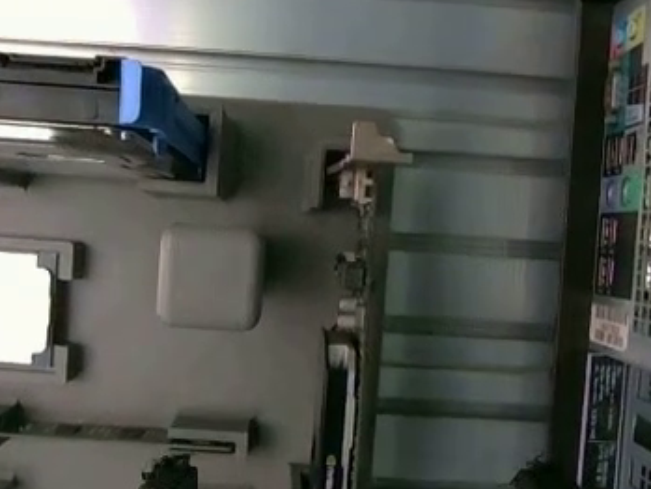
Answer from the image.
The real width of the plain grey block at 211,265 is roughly 2.9 cm.
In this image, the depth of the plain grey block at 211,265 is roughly 20.5 cm.
